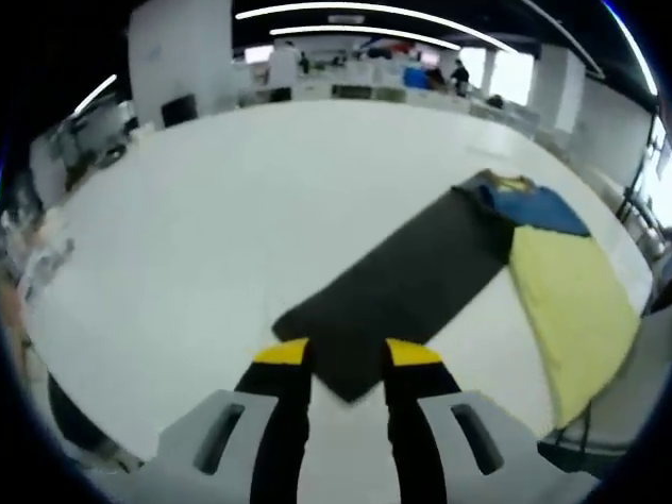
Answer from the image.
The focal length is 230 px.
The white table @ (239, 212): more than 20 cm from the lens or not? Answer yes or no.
Yes
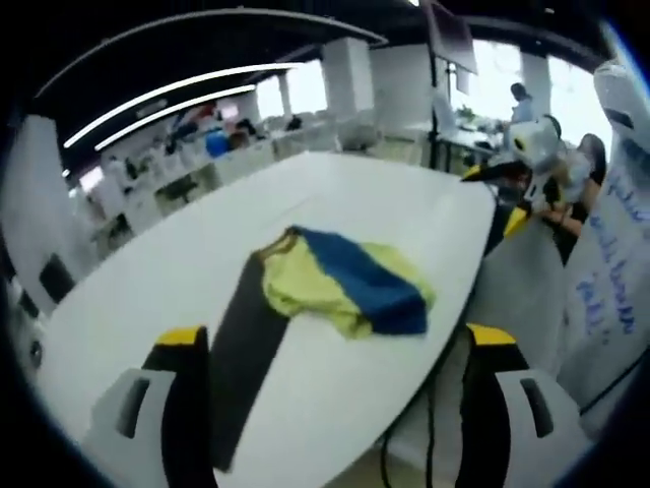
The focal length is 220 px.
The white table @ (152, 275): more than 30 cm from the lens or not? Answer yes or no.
Yes
